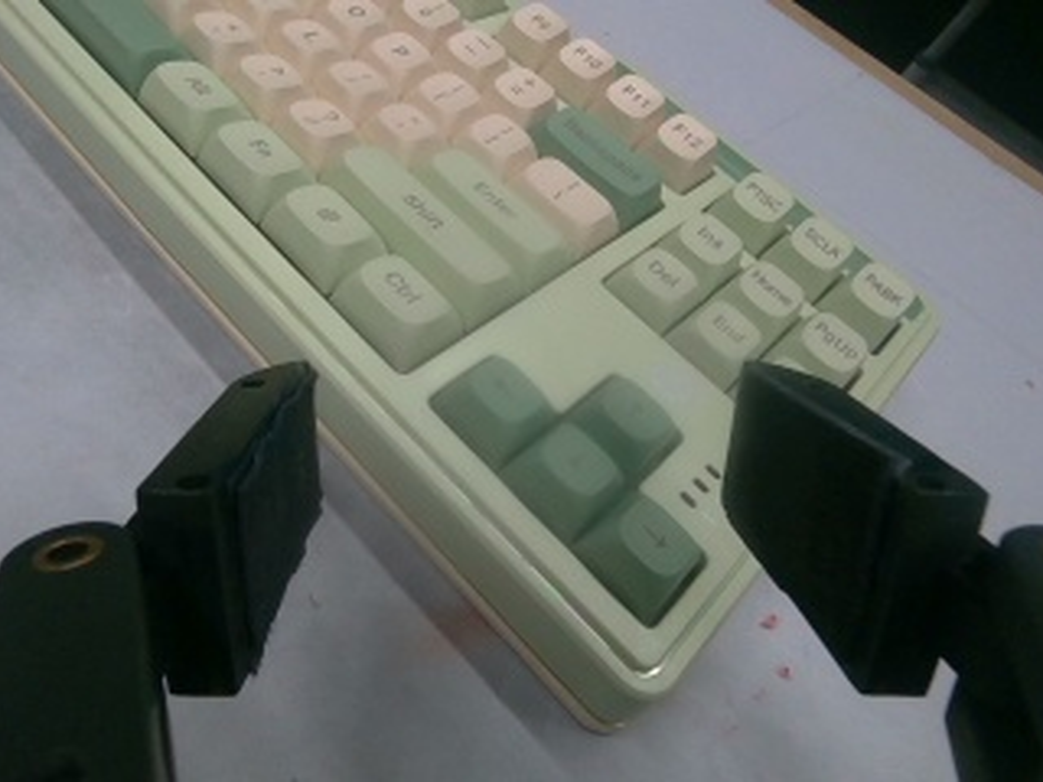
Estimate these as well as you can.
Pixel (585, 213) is 0.032 m above the tabletop.
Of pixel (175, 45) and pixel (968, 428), pixel (968, 428) is lower.
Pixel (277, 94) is 0.029 m above the tabletop.
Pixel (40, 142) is 0.000 m above the tabletop.
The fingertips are 0.041 m off the tabletop.
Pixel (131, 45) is 0.028 m above the tabletop.
